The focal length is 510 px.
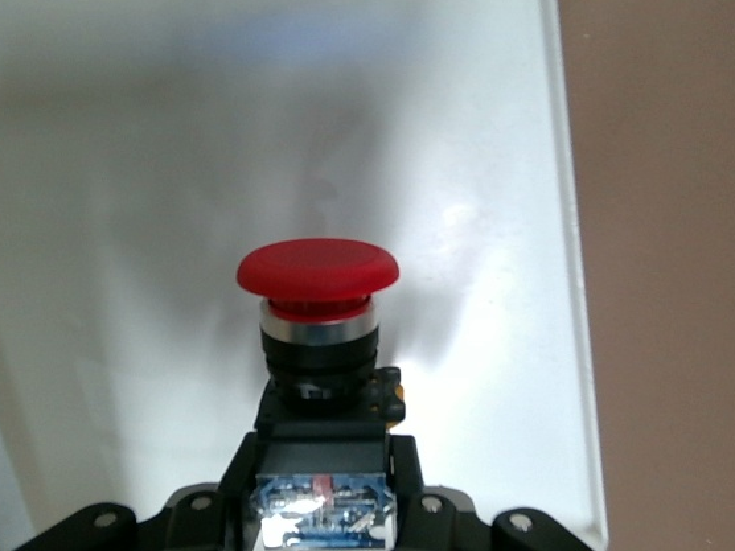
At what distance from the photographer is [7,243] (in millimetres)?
200

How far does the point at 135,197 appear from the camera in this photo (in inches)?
7.83

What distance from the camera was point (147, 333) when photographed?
0.681ft

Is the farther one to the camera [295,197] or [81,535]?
[295,197]

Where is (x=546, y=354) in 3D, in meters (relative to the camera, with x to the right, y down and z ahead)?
(0.078, 0.034, 0.221)

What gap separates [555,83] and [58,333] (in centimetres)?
22.7

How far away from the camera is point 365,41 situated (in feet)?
0.635

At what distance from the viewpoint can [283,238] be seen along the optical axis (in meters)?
0.204

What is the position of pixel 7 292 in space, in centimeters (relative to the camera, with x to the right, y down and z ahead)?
(-14.4, 0.7, 20.2)

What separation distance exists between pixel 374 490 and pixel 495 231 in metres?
0.122

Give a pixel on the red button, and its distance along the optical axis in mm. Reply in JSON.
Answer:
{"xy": [320, 279], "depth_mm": 120}

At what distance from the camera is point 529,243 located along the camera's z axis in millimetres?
212

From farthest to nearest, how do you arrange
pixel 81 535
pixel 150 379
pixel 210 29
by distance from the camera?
pixel 150 379
pixel 210 29
pixel 81 535

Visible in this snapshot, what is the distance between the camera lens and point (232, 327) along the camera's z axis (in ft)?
0.685

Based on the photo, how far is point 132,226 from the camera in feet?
0.658

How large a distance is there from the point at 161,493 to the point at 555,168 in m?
0.217

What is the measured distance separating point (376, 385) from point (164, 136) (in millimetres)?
129

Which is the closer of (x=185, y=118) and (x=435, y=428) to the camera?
(x=185, y=118)
